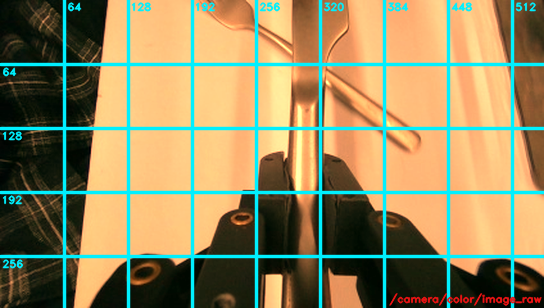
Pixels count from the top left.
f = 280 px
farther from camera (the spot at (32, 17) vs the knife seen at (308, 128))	spot at (32, 17)
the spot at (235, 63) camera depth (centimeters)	17.9
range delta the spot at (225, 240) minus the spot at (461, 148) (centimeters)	-10.5
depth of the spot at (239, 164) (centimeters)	16.4
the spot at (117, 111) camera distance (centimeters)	17.1
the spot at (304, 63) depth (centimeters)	10.0
